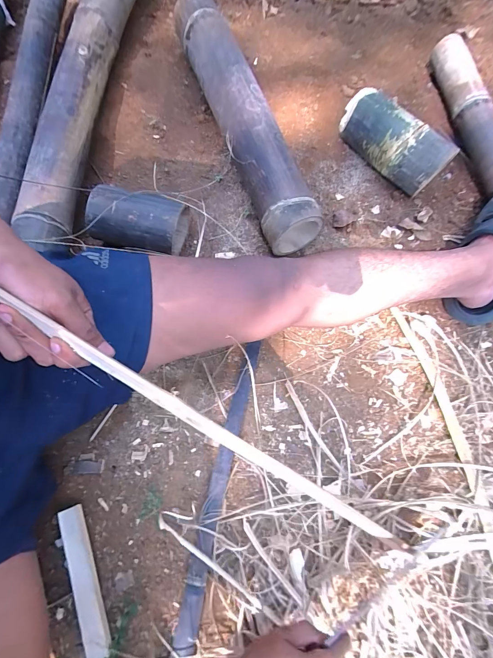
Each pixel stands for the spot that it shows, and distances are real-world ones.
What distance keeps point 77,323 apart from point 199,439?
31.4 cm

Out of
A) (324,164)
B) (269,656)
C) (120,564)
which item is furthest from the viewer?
(324,164)

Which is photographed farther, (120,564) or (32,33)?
(32,33)

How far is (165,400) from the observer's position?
28.8 centimetres

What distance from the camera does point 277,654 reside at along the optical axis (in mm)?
315

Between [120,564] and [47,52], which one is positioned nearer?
[120,564]

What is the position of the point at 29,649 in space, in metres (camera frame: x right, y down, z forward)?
(-0.212, 0.313, 0.308)

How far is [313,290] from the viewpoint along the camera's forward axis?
0.453 meters

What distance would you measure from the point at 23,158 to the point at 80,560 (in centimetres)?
70.8

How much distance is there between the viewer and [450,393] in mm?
545

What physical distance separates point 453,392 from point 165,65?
3.128 feet

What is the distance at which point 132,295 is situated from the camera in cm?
37.1

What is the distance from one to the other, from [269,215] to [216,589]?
23.02 inches

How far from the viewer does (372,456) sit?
0.502 metres

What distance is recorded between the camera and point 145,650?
0.412 meters

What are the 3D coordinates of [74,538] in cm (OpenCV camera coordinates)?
(-24.6, 29.9, 45.1)

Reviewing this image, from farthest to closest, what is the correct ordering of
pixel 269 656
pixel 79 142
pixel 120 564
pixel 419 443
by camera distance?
pixel 79 142
pixel 419 443
pixel 120 564
pixel 269 656

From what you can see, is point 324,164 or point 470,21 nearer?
point 324,164

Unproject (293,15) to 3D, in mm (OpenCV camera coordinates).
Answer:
(122, -803, 821)

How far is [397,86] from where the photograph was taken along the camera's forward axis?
75.7 cm

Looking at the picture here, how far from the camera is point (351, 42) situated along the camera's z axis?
772 mm

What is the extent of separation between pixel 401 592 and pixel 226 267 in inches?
20.00

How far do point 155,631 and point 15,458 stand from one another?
30.9 cm
